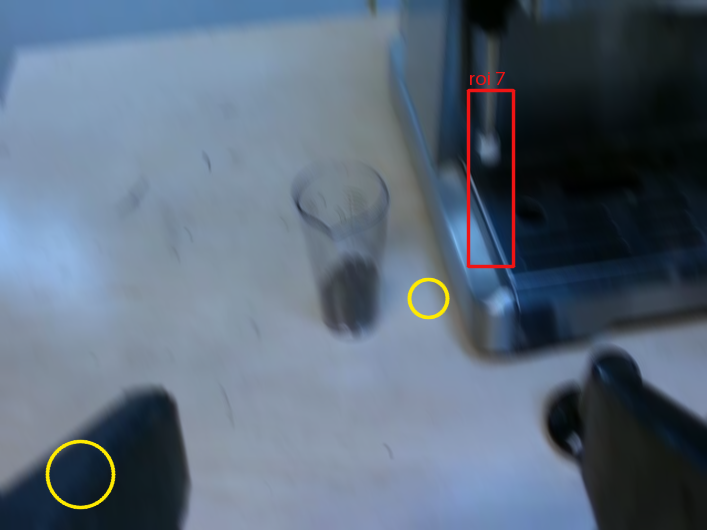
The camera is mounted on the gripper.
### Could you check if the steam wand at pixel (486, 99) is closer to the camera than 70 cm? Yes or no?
Yes

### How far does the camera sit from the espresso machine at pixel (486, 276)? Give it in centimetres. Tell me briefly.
Estimated at 40.5 cm.

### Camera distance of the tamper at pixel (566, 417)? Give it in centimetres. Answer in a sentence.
It's roughly 38.9 cm from the lens.

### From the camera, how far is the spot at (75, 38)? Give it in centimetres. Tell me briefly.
Depth: 114.6 cm.

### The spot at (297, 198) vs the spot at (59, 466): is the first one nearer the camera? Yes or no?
No

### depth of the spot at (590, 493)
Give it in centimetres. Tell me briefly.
Around 11.7 cm.

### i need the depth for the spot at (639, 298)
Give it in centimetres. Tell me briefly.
40.6 cm or so.

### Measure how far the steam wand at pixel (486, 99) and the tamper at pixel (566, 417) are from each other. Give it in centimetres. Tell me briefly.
approx 19.4 cm

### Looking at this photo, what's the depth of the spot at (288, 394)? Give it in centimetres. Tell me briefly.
Roughly 41.9 cm.

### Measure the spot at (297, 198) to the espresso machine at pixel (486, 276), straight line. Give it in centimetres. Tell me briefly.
12.4 cm

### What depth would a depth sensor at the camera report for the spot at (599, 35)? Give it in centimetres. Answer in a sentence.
That's 41.1 cm.

